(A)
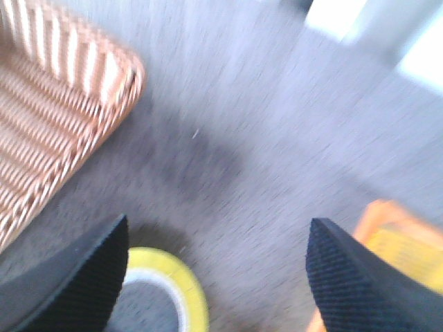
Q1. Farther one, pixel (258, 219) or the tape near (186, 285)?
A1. pixel (258, 219)

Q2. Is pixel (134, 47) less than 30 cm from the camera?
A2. no

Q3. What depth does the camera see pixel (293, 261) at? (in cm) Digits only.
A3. 32.1

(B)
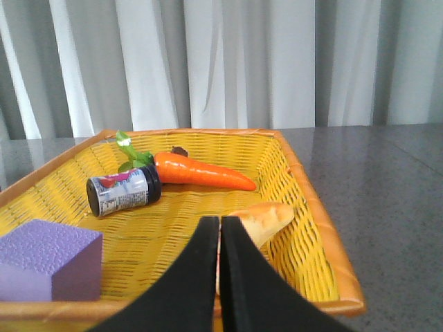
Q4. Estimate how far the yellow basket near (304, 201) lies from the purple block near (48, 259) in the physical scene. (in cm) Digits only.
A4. 20.8

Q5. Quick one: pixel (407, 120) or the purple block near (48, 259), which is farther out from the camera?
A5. pixel (407, 120)

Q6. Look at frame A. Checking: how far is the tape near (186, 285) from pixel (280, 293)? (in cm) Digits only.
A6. 8.5

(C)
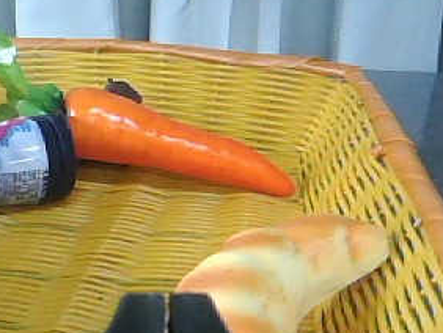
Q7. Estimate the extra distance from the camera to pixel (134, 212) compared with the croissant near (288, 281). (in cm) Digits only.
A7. 14.9

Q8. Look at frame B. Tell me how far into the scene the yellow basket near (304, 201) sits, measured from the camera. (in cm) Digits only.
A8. 30.7

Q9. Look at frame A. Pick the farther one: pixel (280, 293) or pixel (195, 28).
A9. pixel (195, 28)

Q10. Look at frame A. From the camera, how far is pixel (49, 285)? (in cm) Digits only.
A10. 7.4

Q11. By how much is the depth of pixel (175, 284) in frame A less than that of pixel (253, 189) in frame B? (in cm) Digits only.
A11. 16.5

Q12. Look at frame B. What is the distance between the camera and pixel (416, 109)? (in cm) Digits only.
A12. 75.4

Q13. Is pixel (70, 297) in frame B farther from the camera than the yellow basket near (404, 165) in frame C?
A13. no

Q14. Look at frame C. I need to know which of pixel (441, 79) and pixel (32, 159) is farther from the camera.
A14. pixel (441, 79)

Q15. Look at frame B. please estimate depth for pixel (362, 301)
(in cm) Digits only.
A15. 17.9

